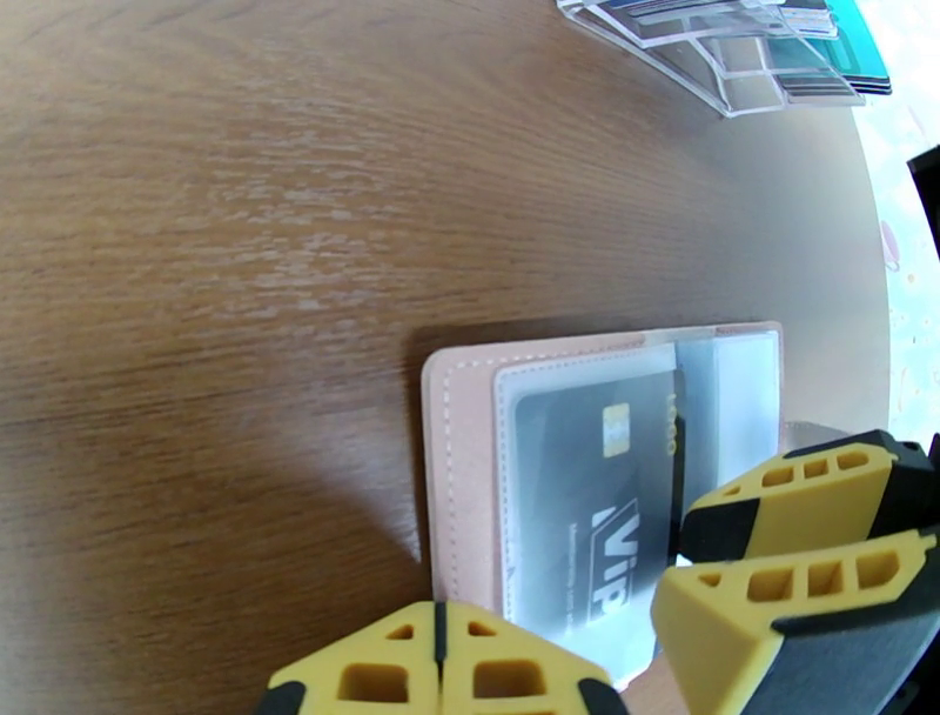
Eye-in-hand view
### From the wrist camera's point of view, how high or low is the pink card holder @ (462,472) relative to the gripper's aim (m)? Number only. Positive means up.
0.029

